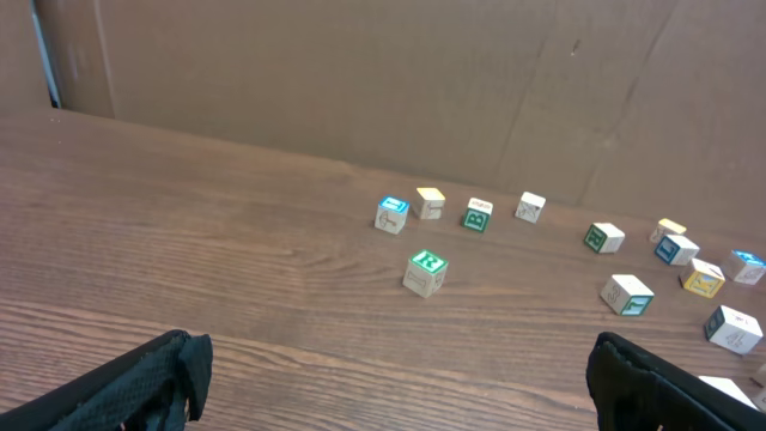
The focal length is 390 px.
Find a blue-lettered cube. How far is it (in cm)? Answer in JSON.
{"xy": [391, 207], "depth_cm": 45.0}
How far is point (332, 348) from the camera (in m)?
0.30
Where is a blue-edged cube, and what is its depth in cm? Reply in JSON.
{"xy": [676, 249], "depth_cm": 49.7}
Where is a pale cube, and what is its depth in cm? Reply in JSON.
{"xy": [733, 329], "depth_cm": 37.1}
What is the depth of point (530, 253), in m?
0.48
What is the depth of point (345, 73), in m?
0.56
